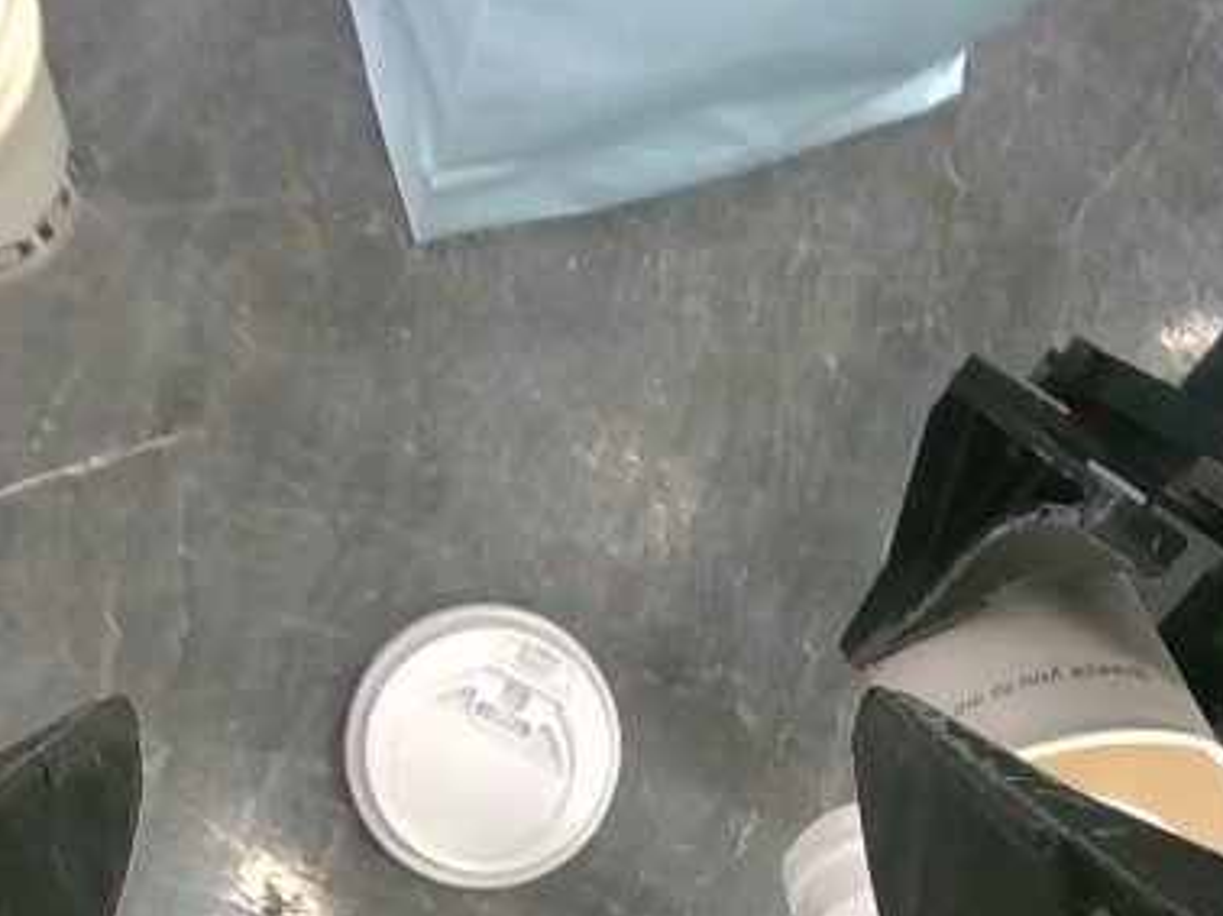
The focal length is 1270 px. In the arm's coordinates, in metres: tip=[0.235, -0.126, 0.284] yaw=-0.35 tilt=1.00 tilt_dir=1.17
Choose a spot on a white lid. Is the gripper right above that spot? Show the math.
White lid: at (483, 720)
Going straight down, the gripper lands at: (449, 721)
Offset right in the image ~ 0.010 m
Offset up in the image ~ 0.001 m
Image right, in the arm's axes = (cos(yaw), sin(yaw)) = (cos(-0.35), sin(-0.35)) = (0.939, -0.343)
Image up, in the arm's axes = (-sin(yaw), cos(yaw)) = (0.343, 0.939)
Move = offset right * image right + offset up * image up = 0.010 * (0.939, -0.343) + 0.001 * (0.343, 0.939) = (0.010, -0.002) m
Goal = tip + move = (0.235, -0.126) + (0.010, -0.002) = (0.245, -0.128) m
Distance to move = sqrt(0.010**2 + (-0.002)**2) = 0.010 m
Lined up (within 0.02 m)? 0.010 < 0.02, so yes
